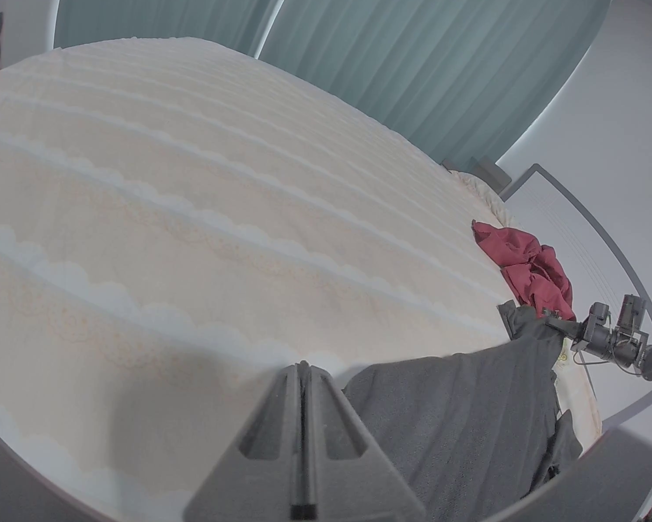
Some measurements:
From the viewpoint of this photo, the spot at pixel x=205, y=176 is 16 centimeters away.
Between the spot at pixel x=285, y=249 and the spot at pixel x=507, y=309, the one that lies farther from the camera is the spot at pixel x=507, y=309.
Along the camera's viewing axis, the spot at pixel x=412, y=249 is 28 centimeters out.
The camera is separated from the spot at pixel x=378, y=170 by 42 centimeters.
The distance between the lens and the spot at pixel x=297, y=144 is 30 centimeters.
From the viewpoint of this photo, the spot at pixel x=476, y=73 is 104 centimeters away.
